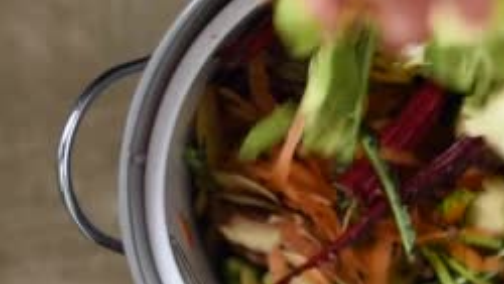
how far away is the metal handle @ (71,142) from the camera in this shot
1. 26.5 cm
2. 17.4 cm
3. 40.2 cm
4. 61.1 cm
Answer: 4
